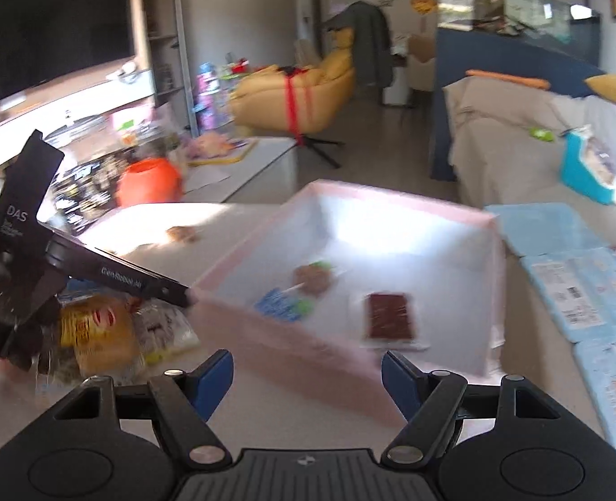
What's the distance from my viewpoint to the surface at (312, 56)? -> The surface at (312, 56) sits about 370.0 cm away.
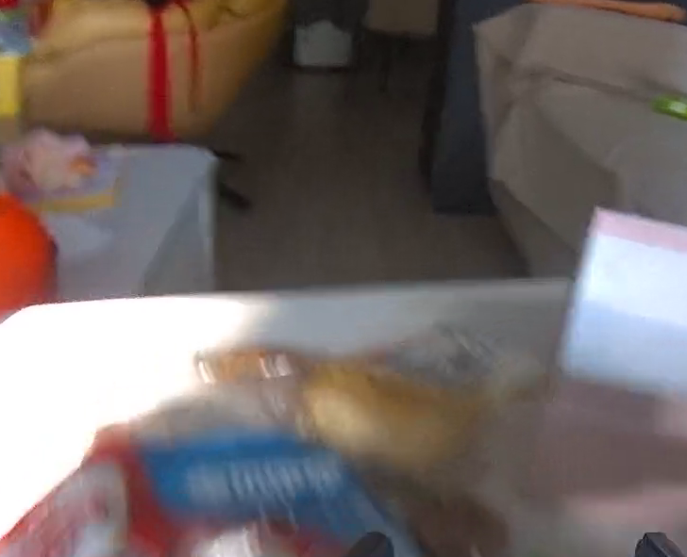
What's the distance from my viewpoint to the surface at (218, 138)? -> The surface at (218, 138) sits about 265.8 cm away.
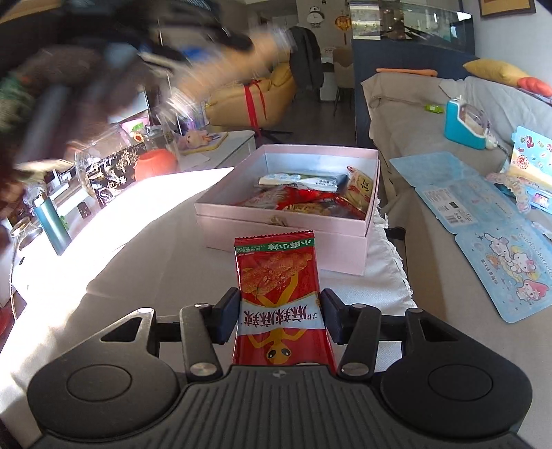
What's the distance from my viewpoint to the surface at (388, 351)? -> The surface at (388, 351) sits about 18.2 cm away.
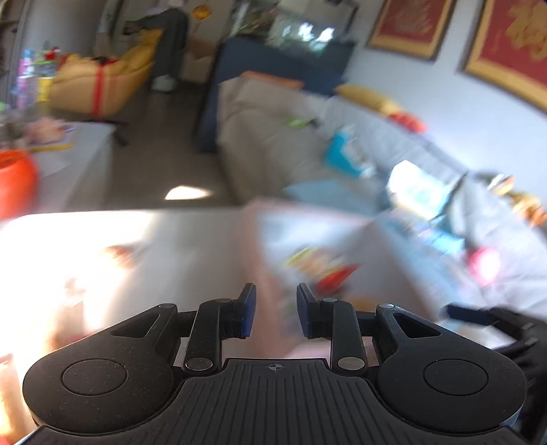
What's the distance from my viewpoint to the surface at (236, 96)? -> The surface at (236, 96) sits about 143.2 cm away.
